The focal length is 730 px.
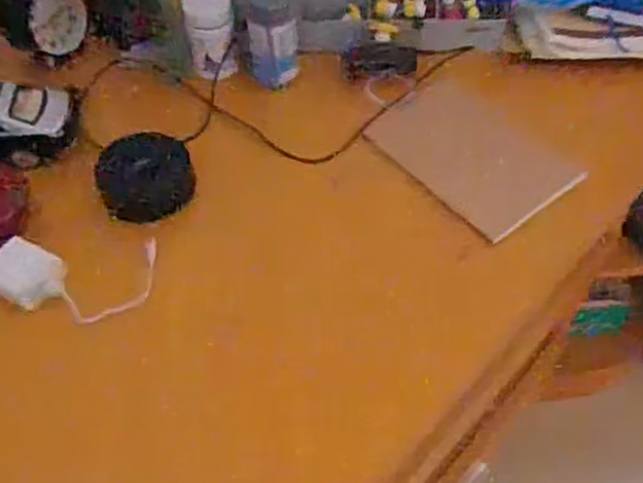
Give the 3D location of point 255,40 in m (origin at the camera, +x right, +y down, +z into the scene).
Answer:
(-0.069, -0.215, 0.793)

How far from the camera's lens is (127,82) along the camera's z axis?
77.3cm

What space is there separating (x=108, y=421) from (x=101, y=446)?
0.071ft

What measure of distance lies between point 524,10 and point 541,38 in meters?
0.037

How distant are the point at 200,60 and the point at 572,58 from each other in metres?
0.424

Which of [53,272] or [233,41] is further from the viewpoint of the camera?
[233,41]

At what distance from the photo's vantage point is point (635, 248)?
107.8 cm

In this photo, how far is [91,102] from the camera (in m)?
0.751

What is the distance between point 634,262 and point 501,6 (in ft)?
1.607

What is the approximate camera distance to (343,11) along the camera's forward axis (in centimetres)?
79.7

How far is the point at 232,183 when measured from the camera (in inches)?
28.64

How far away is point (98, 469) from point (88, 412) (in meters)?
0.050

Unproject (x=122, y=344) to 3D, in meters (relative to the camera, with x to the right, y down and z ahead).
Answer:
(-0.175, 0.091, 0.663)

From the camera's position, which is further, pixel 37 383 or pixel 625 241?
pixel 625 241

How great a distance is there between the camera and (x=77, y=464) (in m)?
0.631

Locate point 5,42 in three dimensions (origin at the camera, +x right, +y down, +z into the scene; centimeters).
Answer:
(-33.1, -21.0, 80.3)

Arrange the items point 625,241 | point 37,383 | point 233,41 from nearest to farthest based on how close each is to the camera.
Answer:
point 37,383 → point 233,41 → point 625,241

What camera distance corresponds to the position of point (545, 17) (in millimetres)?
823

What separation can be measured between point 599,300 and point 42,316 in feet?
2.670

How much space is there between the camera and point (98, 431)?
2.108 feet

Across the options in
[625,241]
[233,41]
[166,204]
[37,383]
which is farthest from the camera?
[625,241]

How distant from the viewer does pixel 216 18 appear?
0.770 metres
